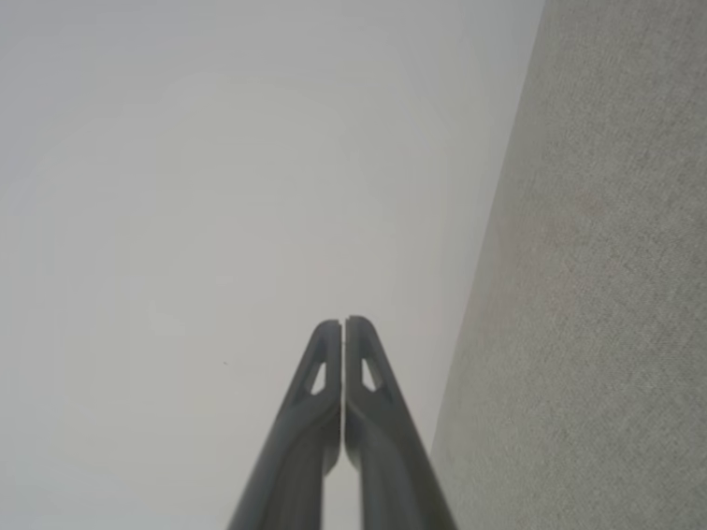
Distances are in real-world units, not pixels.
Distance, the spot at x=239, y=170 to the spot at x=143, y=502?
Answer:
55.8 centimetres
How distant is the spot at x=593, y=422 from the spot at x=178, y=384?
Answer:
53.7 centimetres
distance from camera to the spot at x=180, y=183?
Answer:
50.5 centimetres
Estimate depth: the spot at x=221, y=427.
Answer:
66.0 centimetres
